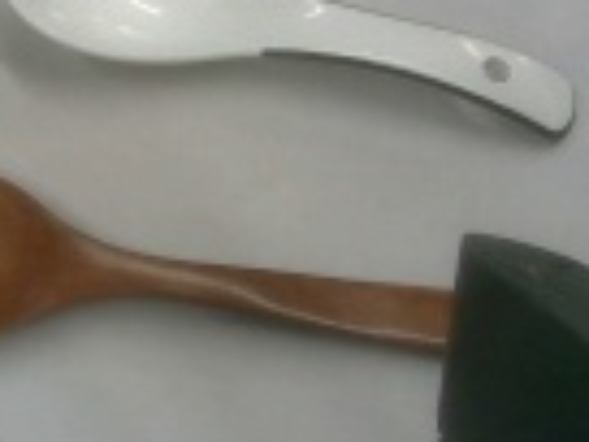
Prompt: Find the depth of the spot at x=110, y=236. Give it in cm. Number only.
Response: 20.6

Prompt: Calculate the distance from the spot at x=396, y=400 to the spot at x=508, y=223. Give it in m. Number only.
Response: 0.047

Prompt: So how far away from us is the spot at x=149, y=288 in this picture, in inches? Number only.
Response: 7.5

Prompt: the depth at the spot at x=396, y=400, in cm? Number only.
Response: 19.7

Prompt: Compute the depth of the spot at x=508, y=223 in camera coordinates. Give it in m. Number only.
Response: 0.216

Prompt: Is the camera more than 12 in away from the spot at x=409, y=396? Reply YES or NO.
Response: NO

